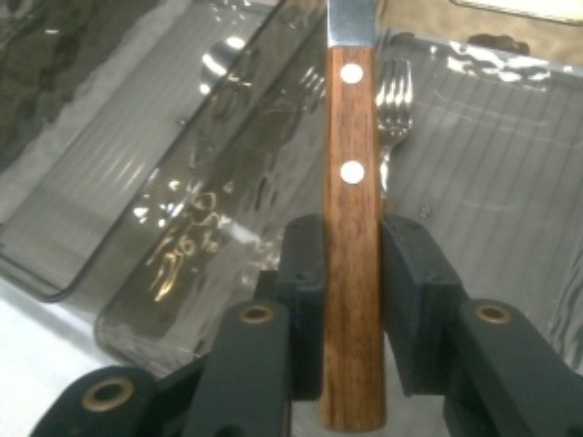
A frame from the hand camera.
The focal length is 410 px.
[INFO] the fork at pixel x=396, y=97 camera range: 26.2 cm
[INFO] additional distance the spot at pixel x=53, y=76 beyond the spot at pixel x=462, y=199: 8.2 cm
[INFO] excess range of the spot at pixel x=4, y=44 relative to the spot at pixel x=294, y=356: 20.2 cm
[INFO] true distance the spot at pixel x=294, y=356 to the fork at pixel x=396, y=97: 22.5 cm
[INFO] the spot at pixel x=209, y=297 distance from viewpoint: 20.9 cm
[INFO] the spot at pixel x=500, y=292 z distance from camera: 19.6 cm
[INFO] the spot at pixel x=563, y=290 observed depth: 18.7 cm
